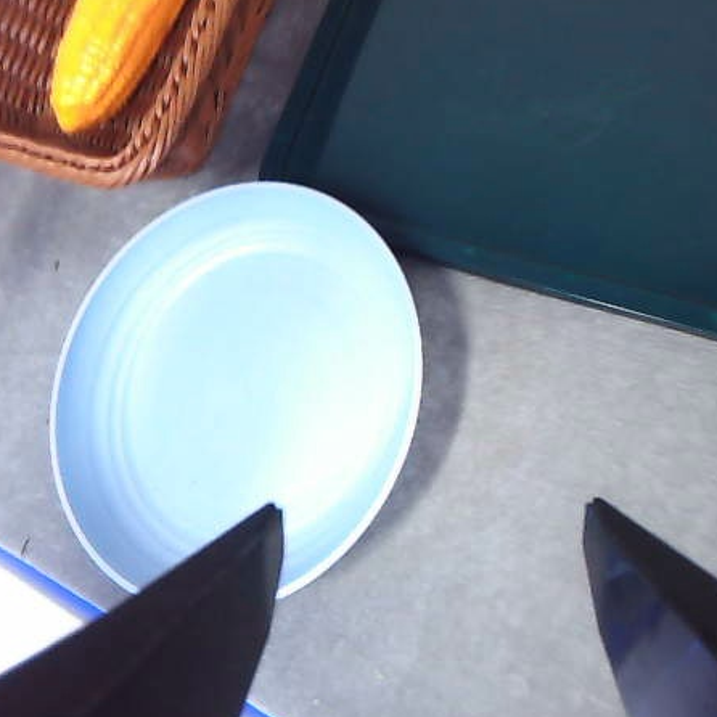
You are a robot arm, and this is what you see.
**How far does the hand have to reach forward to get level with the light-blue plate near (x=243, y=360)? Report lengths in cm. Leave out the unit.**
23.2

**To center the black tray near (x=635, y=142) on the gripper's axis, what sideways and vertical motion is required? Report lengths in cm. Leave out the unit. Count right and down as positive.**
[8.7, -4.2]

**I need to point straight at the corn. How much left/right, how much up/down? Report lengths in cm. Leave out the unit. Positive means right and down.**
[-16.0, -10.2]

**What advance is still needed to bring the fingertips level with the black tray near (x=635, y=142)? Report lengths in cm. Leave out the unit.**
21.9

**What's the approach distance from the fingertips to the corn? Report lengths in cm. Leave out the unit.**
31.8

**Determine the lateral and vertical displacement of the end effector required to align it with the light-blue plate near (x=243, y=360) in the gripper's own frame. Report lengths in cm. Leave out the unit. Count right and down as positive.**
[-9.5, 6.4]

